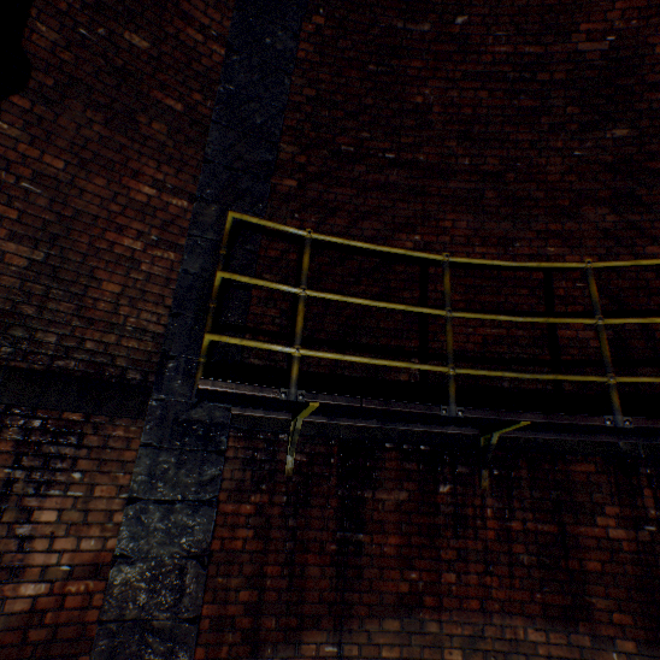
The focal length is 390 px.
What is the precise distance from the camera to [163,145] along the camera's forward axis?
3.73m

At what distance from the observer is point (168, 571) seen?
9.51 ft

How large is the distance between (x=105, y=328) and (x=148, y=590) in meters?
2.08

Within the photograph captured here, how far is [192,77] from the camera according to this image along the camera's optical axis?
3.77 m

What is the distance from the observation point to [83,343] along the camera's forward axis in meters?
3.24

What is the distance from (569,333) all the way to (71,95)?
528cm

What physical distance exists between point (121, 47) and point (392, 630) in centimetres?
568

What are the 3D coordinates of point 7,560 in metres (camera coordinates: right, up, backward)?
(-2.23, -1.59, -2.69)

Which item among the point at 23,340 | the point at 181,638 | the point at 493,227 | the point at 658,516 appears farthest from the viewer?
the point at 493,227

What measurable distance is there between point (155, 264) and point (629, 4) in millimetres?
5512

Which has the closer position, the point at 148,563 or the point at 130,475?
the point at 148,563

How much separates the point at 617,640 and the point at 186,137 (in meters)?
5.89

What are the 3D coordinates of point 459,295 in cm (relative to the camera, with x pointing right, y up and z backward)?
(144, 39, -425)

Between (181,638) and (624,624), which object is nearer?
(181,638)

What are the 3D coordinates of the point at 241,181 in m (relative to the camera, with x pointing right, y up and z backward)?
(-0.87, 1.48, -3.81)

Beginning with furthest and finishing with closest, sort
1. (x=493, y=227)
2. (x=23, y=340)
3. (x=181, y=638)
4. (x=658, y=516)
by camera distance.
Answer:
(x=493, y=227), (x=658, y=516), (x=23, y=340), (x=181, y=638)

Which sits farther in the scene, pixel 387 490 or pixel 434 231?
pixel 434 231

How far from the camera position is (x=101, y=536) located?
297cm

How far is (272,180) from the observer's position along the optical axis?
409 centimetres

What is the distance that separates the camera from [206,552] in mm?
3050

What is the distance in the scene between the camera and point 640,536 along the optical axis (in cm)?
342

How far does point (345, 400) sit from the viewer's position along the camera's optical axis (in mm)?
2693

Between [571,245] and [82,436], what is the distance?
16.6 feet
